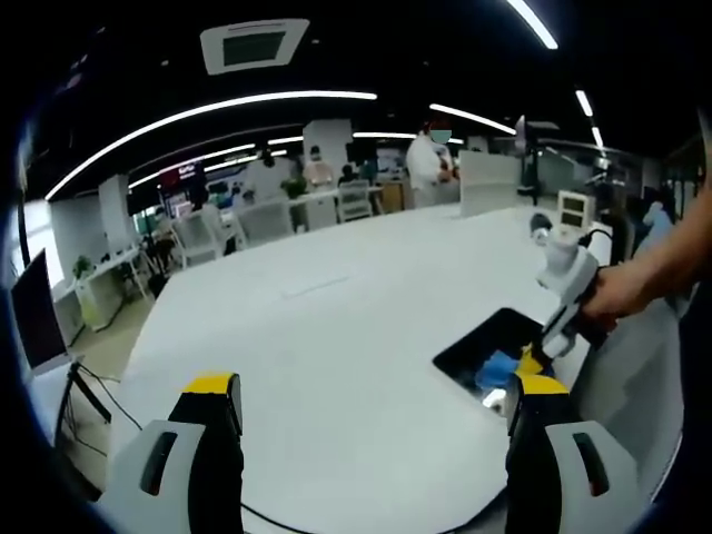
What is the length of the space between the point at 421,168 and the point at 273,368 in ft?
5.556

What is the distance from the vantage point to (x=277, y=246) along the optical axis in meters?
1.038

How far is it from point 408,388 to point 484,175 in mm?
1304

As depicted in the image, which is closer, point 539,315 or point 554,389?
point 554,389

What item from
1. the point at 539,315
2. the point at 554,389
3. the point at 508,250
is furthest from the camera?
the point at 508,250

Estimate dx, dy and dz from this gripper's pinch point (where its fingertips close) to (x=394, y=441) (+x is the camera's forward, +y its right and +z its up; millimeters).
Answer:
(105, 33, -155)

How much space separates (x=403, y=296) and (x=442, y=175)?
1374mm

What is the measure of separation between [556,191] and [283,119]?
7033 mm

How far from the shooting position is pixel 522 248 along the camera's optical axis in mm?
742

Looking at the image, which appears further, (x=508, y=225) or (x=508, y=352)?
(x=508, y=225)

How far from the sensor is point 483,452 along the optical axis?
0.189m

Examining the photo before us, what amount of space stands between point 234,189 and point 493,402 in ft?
19.604

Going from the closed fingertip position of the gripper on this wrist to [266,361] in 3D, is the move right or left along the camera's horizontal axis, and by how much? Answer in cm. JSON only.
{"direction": "left", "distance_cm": 18.2}

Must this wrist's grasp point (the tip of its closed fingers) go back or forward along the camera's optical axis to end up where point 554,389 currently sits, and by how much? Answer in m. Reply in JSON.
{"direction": "back", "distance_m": 0.053}

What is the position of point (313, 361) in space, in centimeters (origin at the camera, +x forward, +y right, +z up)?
(37.3, -9.5, -15.3)

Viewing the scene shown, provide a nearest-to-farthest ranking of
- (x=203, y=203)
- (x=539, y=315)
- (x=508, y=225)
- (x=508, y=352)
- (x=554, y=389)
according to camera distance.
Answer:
(x=554, y=389), (x=508, y=352), (x=539, y=315), (x=508, y=225), (x=203, y=203)

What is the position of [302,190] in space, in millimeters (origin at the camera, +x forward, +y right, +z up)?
(3290, -1002, 1199)

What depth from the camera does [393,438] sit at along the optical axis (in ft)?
0.761

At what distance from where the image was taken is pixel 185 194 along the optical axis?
2150 millimetres

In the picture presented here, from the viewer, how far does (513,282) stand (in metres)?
0.536

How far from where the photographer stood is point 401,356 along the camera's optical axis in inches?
14.38

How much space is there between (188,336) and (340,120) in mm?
6024

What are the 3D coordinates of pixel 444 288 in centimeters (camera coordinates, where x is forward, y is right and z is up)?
(55.0, 18.3, -4.3)

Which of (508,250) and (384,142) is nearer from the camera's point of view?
(508,250)

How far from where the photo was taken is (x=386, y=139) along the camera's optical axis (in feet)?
17.590

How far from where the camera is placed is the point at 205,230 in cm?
162.7

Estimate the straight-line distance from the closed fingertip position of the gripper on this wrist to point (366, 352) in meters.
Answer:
0.274
